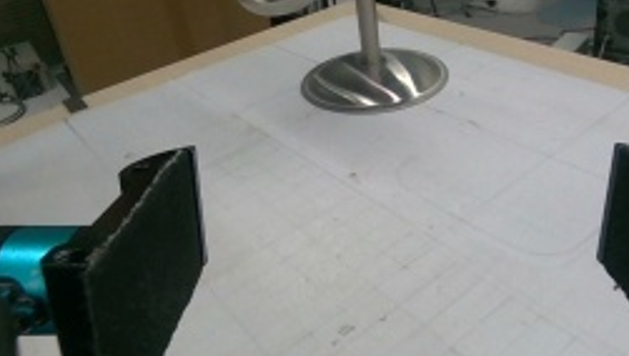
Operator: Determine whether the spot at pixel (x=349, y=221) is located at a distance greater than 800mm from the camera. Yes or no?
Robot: No
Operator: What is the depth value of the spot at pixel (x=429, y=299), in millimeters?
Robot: Approximately 302mm
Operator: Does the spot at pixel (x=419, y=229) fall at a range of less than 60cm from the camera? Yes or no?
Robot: Yes
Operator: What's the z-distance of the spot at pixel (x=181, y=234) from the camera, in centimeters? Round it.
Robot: Approximately 9cm
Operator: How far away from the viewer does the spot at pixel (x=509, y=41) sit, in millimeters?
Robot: Approximately 589mm
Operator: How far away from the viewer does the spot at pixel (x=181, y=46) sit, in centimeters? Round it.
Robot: Approximately 206cm
